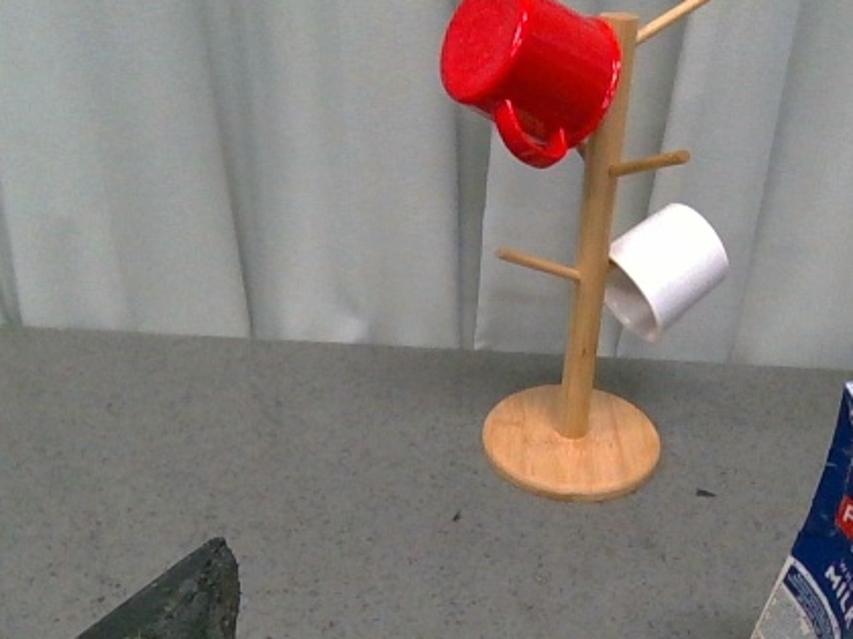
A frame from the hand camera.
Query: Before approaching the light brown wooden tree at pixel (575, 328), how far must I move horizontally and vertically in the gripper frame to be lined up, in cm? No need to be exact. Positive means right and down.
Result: (4, 15)
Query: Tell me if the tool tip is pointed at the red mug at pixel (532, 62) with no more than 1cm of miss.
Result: No
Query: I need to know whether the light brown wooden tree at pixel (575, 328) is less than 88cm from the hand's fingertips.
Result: Yes
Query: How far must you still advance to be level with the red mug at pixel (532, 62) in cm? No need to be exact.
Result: 35
